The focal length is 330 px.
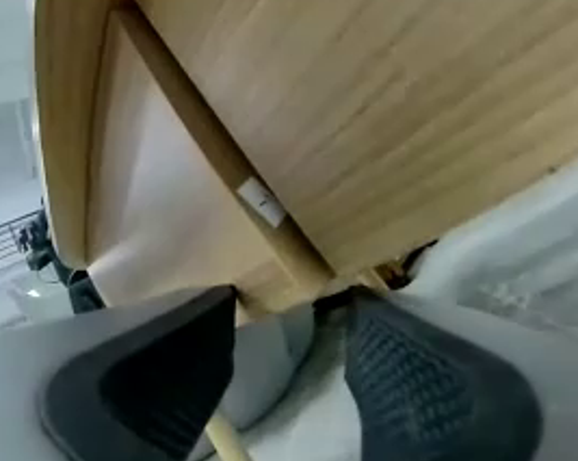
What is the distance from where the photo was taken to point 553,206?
0.607 meters

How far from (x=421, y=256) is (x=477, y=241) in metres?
0.216

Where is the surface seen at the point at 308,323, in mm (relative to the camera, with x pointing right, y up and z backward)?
(50, -245, -887)

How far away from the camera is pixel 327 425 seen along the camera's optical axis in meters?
0.584

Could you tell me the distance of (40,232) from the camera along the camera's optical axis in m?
2.533

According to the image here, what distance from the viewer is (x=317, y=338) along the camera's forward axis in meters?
0.970

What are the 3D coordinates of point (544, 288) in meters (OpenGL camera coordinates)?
(0.395, -0.116, -0.458)

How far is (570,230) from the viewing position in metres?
0.502

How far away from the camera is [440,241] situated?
0.972 metres

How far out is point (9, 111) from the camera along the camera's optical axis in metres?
4.583

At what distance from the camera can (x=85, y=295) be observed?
1263 mm

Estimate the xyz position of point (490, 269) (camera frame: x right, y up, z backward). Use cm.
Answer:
(41.0, -10.0, -63.8)

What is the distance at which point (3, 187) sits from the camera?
233.37 inches
